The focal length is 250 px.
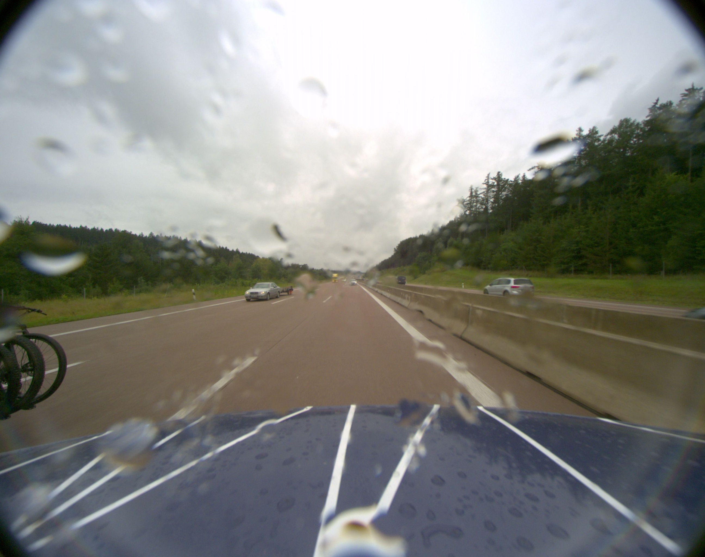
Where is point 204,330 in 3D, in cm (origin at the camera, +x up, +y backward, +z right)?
(-172, -861, -518)

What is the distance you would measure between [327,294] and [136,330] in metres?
17.8

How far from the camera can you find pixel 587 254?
35443 millimetres

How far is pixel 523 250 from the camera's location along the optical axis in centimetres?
5101

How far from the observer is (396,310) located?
12.4 metres

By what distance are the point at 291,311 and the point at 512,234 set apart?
7714cm

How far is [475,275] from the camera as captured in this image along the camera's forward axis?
196 ft

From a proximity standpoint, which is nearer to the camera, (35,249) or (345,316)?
(345,316)

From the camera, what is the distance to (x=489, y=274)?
191ft

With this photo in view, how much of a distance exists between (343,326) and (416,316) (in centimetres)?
324

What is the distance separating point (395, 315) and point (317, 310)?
14.3ft

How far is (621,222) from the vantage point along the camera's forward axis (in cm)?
3343

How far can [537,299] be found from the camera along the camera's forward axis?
15545mm

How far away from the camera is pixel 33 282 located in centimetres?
3035

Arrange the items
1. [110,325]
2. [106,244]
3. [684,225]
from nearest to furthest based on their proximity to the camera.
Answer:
[110,325] < [684,225] < [106,244]

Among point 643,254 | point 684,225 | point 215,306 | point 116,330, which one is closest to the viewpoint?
point 116,330

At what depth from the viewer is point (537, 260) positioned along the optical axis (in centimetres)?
4894

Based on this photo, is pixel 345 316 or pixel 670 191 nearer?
pixel 345 316

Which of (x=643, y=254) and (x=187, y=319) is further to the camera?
(x=643, y=254)

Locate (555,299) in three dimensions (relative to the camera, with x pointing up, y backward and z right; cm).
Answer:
(-114, -1539, 1255)

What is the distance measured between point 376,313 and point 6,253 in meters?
44.5

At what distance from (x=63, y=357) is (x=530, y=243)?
63186 mm

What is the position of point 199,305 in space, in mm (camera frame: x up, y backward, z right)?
(-1733, -17990, -11212)
